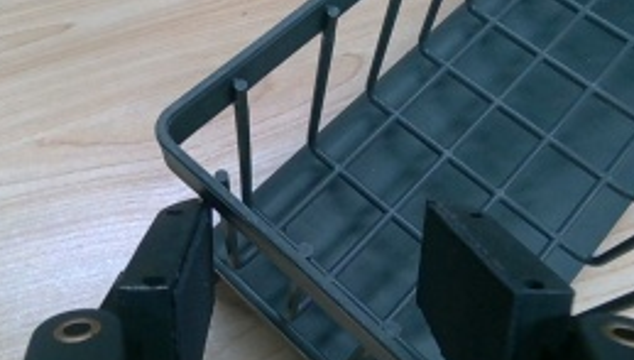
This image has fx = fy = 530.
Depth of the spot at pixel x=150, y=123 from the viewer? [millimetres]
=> 217 mm
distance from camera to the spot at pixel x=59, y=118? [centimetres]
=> 21.4 cm
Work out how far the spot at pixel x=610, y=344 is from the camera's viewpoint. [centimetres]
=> 6.6 cm
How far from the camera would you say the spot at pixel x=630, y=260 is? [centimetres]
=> 21.0 cm
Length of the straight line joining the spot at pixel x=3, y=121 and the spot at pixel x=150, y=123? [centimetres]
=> 6.2 cm
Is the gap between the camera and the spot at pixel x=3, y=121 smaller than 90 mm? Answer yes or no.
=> No
